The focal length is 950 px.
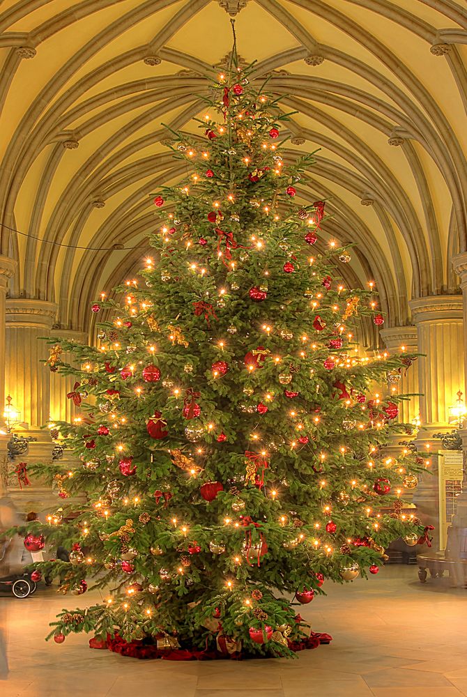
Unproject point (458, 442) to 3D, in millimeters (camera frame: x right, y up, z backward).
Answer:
(3709, -1553, -15695)

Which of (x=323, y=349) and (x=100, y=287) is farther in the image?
(x=100, y=287)

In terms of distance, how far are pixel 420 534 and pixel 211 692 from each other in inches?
87.3

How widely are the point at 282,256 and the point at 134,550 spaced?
2.52 meters

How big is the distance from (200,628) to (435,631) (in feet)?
7.97

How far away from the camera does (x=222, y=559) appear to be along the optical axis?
7.07 m

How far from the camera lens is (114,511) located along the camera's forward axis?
24.1ft

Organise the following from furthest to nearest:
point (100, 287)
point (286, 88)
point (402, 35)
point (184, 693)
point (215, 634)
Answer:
point (100, 287)
point (286, 88)
point (402, 35)
point (215, 634)
point (184, 693)

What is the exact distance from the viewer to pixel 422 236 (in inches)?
735

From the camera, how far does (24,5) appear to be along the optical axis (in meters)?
12.5

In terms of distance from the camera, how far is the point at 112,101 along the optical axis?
17312mm

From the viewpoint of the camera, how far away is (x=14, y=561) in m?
11.7

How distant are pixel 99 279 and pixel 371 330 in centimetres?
787

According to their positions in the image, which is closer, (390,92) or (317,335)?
(317,335)

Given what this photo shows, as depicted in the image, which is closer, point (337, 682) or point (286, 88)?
point (337, 682)

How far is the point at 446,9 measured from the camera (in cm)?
1238

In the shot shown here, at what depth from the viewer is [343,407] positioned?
754cm

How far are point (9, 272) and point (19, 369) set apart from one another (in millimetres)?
3279

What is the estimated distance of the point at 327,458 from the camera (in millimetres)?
7383

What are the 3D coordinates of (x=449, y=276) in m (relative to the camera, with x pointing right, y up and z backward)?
(4.07, 1.36, -17.94)

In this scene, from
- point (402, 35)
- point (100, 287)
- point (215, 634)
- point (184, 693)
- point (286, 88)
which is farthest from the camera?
point (100, 287)

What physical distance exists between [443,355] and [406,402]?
341cm

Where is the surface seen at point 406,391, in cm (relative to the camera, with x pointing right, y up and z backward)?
(389, -96, -2145)
